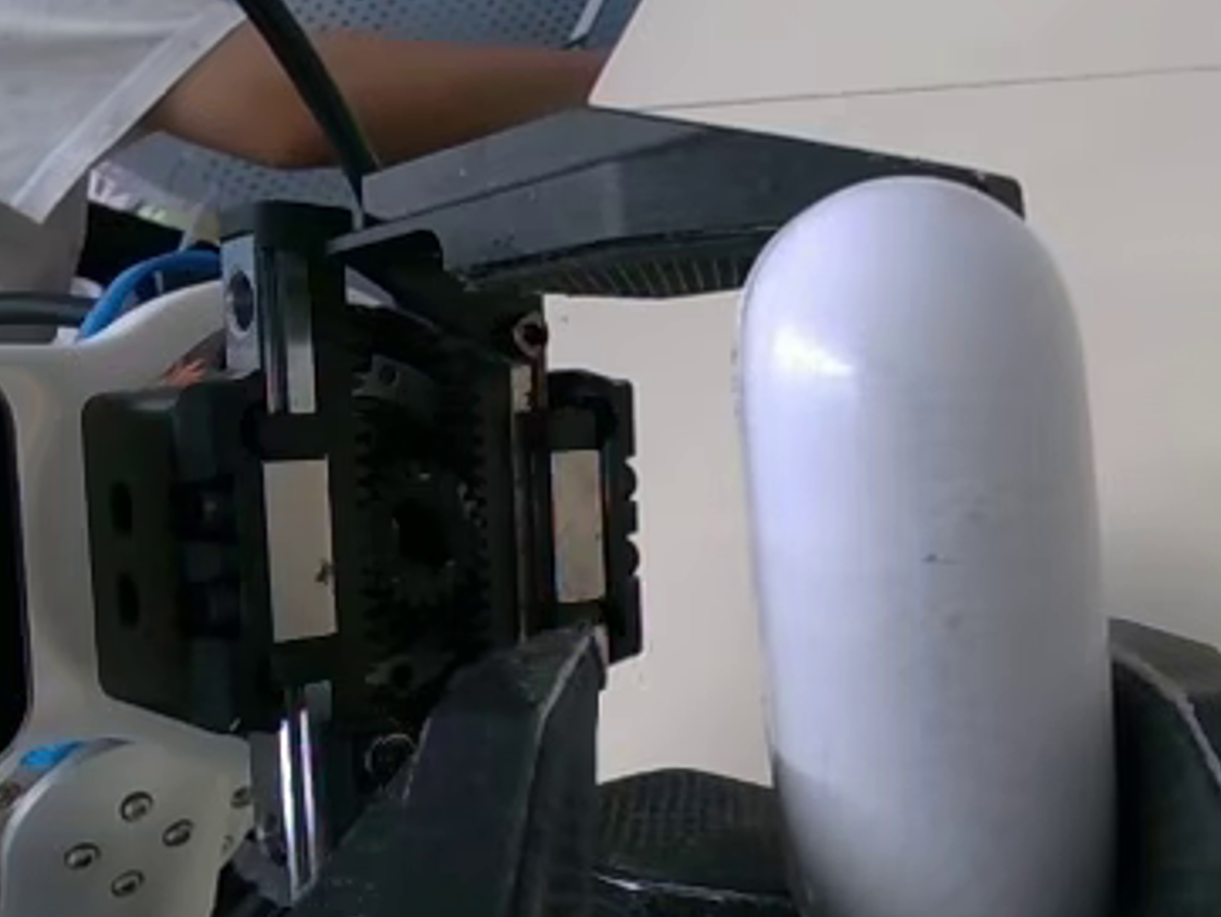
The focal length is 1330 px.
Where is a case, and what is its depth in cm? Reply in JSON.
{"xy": [928, 600], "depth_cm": 7.5}
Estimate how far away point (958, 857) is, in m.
0.080
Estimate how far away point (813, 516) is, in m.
0.076
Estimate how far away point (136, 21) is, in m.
0.747
